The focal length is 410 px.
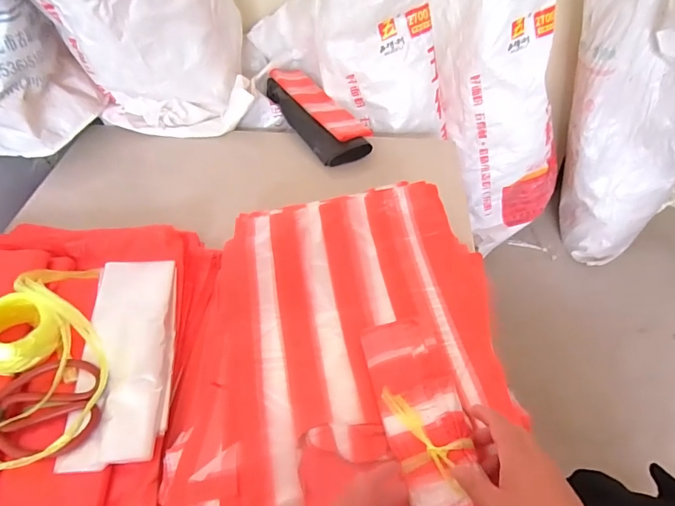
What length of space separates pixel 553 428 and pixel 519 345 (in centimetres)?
18.7

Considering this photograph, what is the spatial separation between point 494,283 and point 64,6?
1083 mm

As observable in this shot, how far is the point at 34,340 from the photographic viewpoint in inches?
18.56

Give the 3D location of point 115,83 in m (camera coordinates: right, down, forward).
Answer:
(-0.387, -0.295, 0.732)

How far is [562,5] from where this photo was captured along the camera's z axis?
1.046 meters

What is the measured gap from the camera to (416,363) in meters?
0.477

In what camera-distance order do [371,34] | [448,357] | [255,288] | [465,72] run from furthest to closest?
1. [465,72]
2. [371,34]
3. [255,288]
4. [448,357]

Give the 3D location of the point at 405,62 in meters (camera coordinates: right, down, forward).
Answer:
(0.138, -0.384, 0.840)

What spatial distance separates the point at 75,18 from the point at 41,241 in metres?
0.347

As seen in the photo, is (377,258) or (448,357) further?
(377,258)

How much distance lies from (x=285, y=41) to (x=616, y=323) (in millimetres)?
1085

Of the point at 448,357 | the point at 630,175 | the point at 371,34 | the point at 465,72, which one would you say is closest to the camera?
the point at 448,357

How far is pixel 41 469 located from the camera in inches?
16.81

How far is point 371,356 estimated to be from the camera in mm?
501

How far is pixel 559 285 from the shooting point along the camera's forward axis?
1.131 m

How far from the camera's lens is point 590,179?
105.3 cm

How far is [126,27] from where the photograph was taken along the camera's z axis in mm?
686

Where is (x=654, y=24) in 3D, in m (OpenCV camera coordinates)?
(0.619, -0.445, 0.809)

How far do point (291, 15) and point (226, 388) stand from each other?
2.587 feet

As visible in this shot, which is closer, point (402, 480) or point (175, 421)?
point (402, 480)

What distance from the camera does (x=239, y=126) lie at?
87.3 cm

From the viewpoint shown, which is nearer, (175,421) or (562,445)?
(175,421)

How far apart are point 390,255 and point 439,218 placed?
0.324 ft
